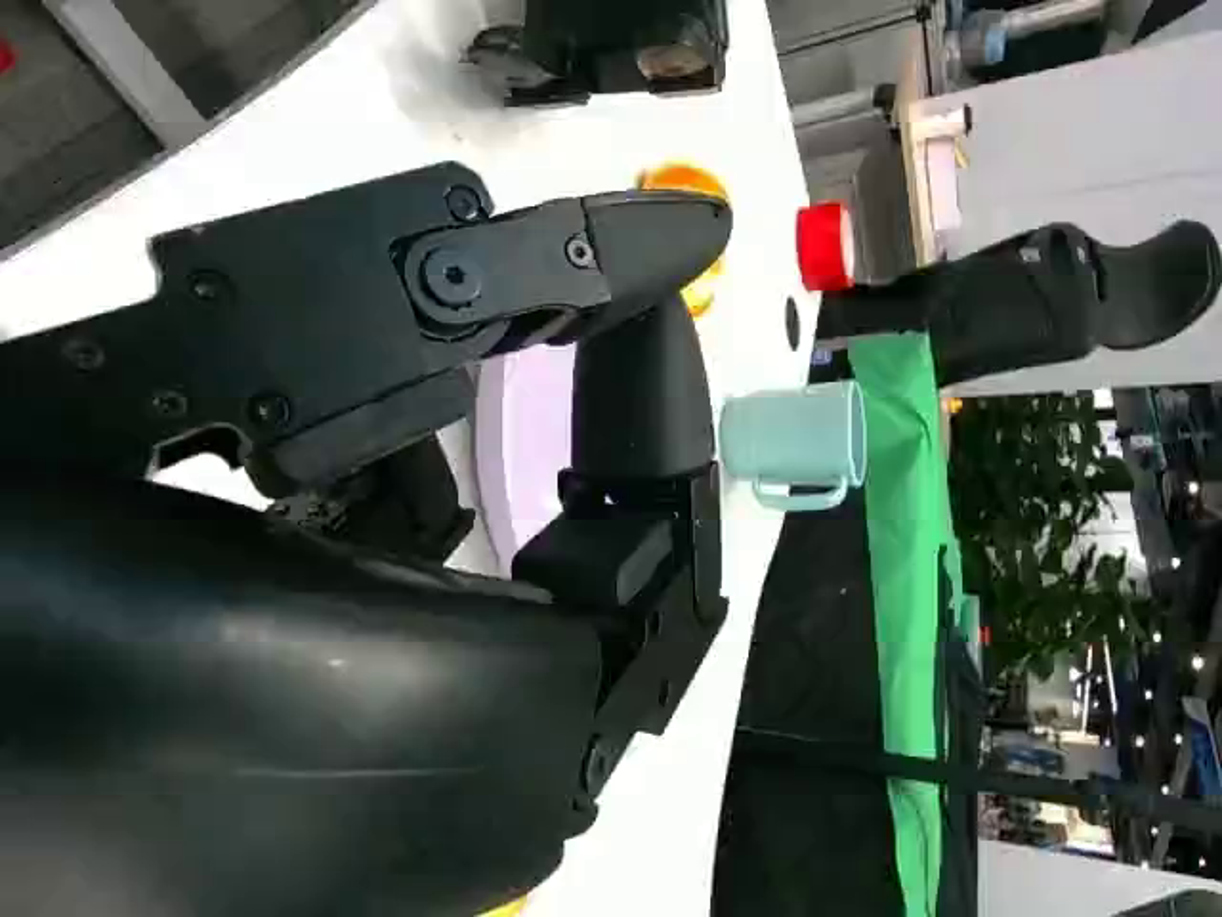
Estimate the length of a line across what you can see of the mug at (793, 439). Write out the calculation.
True size ≈ 9.0 cm
Opposite edges: (787, 391), (802, 511)
Size in the image = sqrt((802 - 787)^2 + (511 - 391)^2) = 121 px
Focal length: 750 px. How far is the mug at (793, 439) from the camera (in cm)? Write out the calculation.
Distance from the camera = focal length * true size / size in the image = 750 * 9.0 / 121 = 55.8 cm
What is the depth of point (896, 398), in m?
1.137
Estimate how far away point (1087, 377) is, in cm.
234.4
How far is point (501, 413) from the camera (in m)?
0.281
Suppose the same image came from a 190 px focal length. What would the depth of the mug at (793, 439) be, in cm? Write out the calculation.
Distance from the camera = focal length * true size / size in the image = 190 * 9.0 / 121 = 14.1 cm
